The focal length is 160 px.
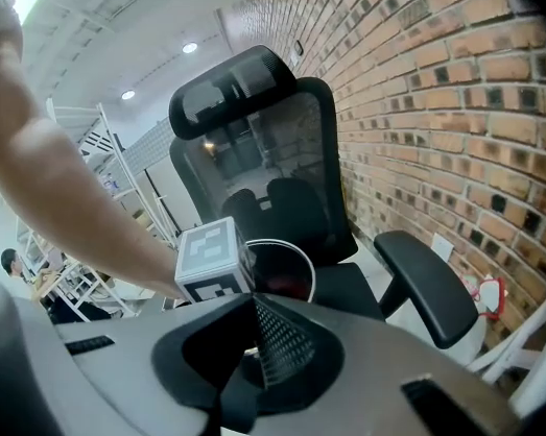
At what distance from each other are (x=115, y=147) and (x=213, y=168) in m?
1.507

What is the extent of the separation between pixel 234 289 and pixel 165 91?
483.9 cm

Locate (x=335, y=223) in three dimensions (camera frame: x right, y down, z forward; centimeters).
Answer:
(17.7, 1.7, 43.5)

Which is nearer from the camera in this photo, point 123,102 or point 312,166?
point 312,166

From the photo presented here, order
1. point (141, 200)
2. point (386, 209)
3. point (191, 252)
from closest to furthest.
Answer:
1. point (191, 252)
2. point (386, 209)
3. point (141, 200)

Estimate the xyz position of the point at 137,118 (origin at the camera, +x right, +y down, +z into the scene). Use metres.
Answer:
(-3.478, -2.625, 2.785)

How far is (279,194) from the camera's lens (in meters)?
0.432

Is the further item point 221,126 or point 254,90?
point 221,126

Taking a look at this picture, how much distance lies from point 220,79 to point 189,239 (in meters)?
0.406

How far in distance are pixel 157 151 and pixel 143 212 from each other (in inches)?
52.03

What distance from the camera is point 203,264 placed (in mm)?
139

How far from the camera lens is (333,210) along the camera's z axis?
1.389ft

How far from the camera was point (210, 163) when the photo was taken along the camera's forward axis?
0.419 metres

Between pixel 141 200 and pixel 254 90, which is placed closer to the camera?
pixel 254 90

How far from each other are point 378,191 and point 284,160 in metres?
0.614

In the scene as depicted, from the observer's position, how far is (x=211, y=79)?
1.017 feet

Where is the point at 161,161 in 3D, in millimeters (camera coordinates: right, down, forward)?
(-1760, -909, 2050)

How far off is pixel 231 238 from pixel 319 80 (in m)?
0.434

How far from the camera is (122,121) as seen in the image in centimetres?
268.4

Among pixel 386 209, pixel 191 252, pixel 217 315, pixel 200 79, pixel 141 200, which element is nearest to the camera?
pixel 217 315

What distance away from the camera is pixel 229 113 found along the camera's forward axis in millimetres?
353

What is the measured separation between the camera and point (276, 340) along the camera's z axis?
8.0 centimetres

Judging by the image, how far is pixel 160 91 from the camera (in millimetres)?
2651
